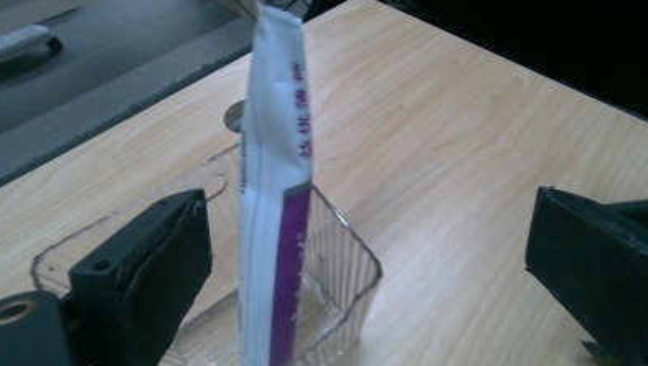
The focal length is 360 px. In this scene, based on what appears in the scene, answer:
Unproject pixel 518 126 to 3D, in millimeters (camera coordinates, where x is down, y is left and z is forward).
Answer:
(-52, -178, 324)

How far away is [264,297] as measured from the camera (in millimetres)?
169

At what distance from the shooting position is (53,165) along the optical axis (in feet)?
1.063

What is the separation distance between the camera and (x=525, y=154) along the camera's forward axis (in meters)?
0.304

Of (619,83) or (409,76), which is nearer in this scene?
(409,76)

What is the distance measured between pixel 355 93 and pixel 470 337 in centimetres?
24.1

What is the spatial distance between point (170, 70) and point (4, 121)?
58.4 centimetres

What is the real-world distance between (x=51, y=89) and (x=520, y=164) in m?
1.630

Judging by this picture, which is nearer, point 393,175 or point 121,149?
point 393,175

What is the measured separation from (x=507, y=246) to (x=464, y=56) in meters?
0.229

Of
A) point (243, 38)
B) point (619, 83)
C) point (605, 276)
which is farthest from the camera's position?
point (243, 38)

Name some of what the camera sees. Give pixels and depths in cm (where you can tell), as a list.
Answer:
- white sachet (271, 150): 15.1 cm
- small clear plastic tub (343, 258)

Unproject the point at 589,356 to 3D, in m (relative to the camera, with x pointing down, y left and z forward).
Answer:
(0.105, -0.160, 0.211)

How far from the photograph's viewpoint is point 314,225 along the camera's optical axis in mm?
183

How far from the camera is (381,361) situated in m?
0.216

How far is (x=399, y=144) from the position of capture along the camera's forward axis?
31.8 cm

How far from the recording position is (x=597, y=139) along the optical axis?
0.310 meters

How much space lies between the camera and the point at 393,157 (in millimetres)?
309
